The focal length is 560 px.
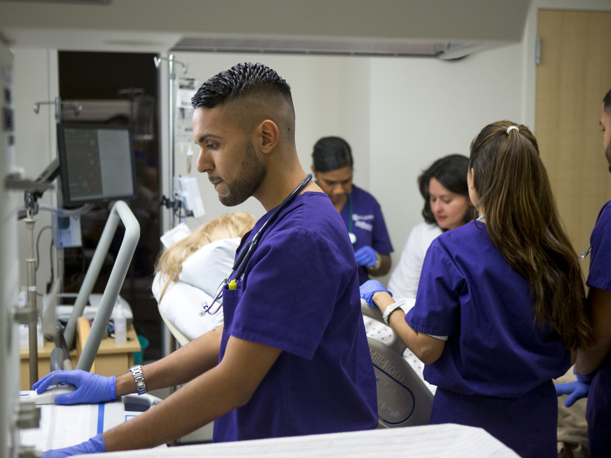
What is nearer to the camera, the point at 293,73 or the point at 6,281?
the point at 6,281

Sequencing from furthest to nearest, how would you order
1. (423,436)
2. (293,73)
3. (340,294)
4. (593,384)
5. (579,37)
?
(293,73) > (579,37) > (593,384) > (340,294) > (423,436)

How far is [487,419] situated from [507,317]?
0.90 ft

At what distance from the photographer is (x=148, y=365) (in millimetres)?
1351

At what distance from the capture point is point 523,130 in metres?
1.42

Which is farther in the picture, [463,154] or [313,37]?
[463,154]

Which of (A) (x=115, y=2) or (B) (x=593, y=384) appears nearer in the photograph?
(A) (x=115, y=2)

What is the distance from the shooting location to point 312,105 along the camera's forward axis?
3825 mm

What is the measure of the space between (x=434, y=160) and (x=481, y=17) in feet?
9.01

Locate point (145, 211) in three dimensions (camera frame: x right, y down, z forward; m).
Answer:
(-1.05, -0.12, 3.69)

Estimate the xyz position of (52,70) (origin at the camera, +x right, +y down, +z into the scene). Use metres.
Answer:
(-1.52, -0.96, 3.39)

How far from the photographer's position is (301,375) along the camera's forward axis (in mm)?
1031

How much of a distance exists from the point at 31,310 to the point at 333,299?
1.59ft

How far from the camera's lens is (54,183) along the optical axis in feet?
9.49

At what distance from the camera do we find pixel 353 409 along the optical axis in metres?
1.08

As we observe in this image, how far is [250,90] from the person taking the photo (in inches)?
44.0

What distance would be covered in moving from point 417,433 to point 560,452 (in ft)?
4.41

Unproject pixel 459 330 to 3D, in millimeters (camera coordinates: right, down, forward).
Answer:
(396, 261, 1422)

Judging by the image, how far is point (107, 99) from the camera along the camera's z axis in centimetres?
359

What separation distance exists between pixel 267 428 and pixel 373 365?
62 centimetres

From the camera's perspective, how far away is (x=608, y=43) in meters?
3.04

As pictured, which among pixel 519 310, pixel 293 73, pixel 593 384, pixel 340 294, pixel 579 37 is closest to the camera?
pixel 340 294

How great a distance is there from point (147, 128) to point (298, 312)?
2.97m
